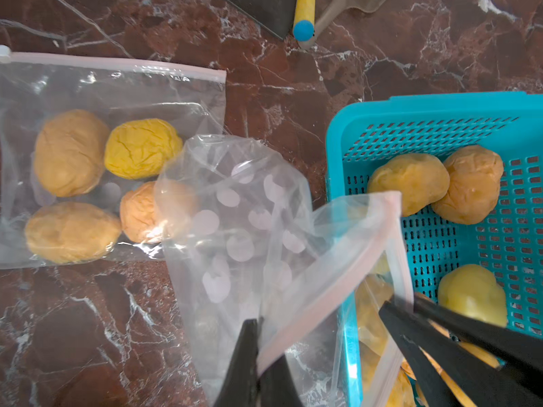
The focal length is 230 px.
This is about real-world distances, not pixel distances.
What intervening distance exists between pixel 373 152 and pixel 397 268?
17.7 centimetres

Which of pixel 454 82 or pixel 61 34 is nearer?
pixel 61 34

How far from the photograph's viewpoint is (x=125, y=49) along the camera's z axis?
282mm

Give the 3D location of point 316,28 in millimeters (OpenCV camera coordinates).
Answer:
(60, -221, 310)

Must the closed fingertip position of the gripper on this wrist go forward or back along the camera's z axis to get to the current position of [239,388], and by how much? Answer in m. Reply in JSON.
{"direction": "back", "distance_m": 0.034}

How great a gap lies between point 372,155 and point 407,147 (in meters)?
0.039

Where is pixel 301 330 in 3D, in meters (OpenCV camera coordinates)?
(0.010, 0.043, 0.083)

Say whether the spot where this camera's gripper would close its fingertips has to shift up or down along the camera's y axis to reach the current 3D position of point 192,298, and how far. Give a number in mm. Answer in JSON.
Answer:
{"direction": "down", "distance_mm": 63}

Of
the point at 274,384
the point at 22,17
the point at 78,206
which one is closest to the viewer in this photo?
the point at 274,384

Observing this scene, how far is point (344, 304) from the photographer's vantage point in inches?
7.85

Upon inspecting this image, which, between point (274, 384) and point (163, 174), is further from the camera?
point (163, 174)

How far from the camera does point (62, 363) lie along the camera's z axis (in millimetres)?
258

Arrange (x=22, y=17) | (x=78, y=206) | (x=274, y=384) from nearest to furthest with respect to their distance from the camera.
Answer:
(x=274, y=384) → (x=78, y=206) → (x=22, y=17)

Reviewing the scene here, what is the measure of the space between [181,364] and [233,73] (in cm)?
35.5

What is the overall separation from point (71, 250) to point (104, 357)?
14.1cm

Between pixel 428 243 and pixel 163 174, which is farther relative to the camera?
pixel 428 243

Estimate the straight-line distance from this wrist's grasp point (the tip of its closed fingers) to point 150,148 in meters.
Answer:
0.217

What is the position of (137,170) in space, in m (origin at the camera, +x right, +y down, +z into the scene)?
(-0.148, -0.034, 0.243)

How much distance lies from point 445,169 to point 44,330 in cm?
50.3

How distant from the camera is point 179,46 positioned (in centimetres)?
29.2

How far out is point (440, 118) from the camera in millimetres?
231

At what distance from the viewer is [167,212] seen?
0.258 m

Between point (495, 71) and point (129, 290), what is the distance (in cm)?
58.0

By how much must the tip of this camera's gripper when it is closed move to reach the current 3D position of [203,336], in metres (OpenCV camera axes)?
(-0.080, 0.105, 0.184)

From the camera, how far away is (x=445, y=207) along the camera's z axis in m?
0.294

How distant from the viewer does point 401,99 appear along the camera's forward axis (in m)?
0.215

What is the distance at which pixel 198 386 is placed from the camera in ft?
0.913
